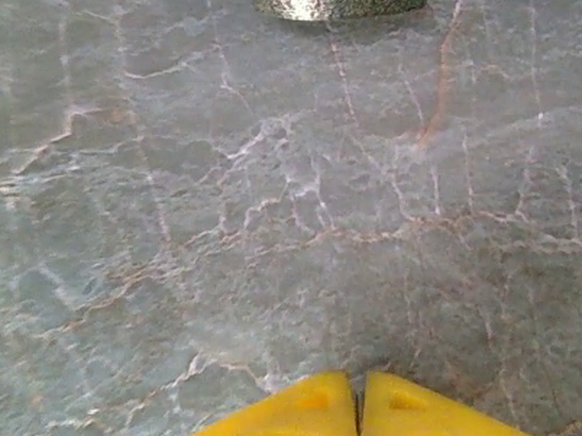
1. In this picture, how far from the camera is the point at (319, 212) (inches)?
4.1 in
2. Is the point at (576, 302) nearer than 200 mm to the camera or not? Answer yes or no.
Yes
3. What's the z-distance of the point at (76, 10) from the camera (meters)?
0.127 m
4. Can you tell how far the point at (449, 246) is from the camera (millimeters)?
96 mm
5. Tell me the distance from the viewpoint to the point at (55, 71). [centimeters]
12.9 cm
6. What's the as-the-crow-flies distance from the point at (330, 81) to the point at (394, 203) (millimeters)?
26 mm
